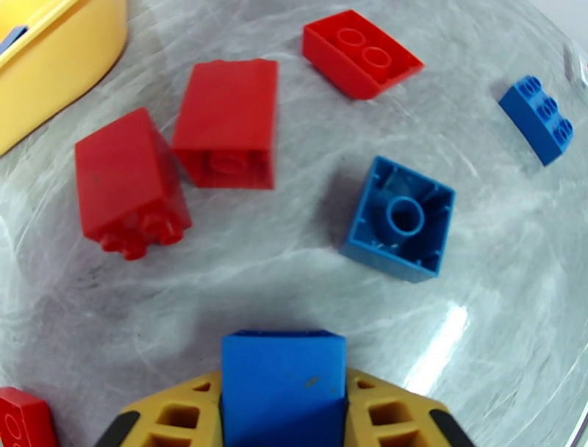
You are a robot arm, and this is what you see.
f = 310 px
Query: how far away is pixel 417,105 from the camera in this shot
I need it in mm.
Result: around 130 millimetres
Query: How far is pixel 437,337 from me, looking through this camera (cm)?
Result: around 10.3 centimetres
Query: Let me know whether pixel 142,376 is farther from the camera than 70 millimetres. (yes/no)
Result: yes
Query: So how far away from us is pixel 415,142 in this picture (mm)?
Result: around 125 millimetres
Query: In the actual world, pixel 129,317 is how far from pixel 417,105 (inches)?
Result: around 6.2 inches
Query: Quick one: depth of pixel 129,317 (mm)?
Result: around 105 millimetres
